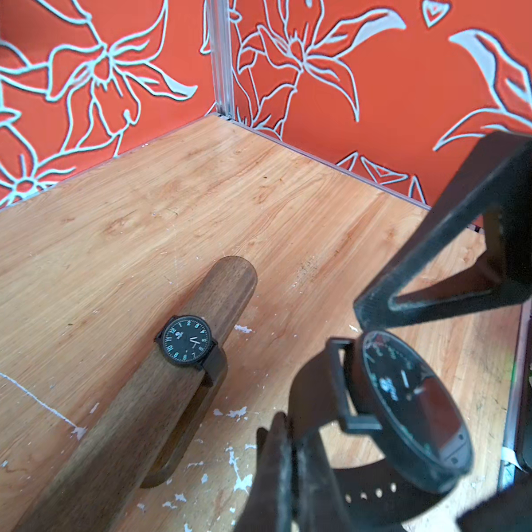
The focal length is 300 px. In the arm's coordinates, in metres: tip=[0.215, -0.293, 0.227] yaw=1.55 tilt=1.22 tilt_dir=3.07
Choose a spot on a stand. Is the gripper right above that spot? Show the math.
Stand: at (158, 400)
Spot straight below the gripper: (292, 426)
Gap right in the picture: about -0.083 m
Gap up in the picture: about 0.051 m
Picture right, in the arm's axes = (cos(yaw), sin(yaw)) = (cos(1.55), sin(1.55)) = (0.021, 1.000)
Picture up, in the arm's axes = (-sin(yaw), cos(yaw)) = (-1.000, 0.021)
Move = gap right * picture right + gap up * picture up = -0.083 * (0.021, 1.000) + 0.051 * (-1.000, 0.021) = (-0.053, -0.082) m
New position = tip + move = (0.215, -0.293) + (-0.053, -0.082) = (0.162, -0.375) m
Distance to move = sqrt((-0.053)^2 + (-0.082)^2) = 0.098 m
Lined up (within 0.02 m)? 0.098 >= 0.02, so no
